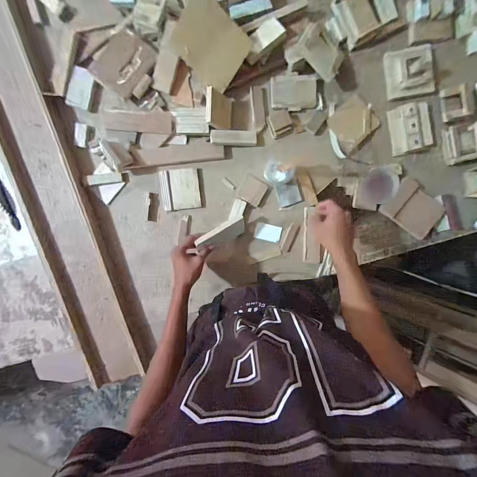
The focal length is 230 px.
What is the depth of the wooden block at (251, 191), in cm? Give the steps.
Endpoints: (259, 179), (246, 202)
Physical size ≈ 7.4 cm
Size in the image = √((259 − 246)² + (202 − 179)²) = 26 px
Depth = focal length × physical size / size in the image = 230 × 7.4 / 26 = 65.5 cm
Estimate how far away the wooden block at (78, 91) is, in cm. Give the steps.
Endpoints: (85, 68), (76, 108)
Physical size ≈ 10.5 cm
Size in the image = √((85 − 76)² + (108 − 68)²) = 41 px
Depth = focal length × physical size / size in the image = 230 × 10.5 / 41 = 58.9 cm
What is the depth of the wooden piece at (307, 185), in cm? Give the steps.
Endpoints: (300, 169), (312, 206)
Physical size ≈ 10.5 cm
Size in the image = √((312 − 300)² + (206 − 169)²) = 39 px
Depth = focal length × physical size / size in the image = 230 × 10.5 / 39 = 61.9 cm
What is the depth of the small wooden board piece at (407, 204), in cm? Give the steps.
Endpoints: (395, 193), (435, 226)
Physical size ≈ 14.1 cm
Size in the image = √((435 − 395)² + (226 − 193)²) = 52 px
Depth = focal length × physical size / size in the image = 230 × 14.1 / 52 = 62.4 cm
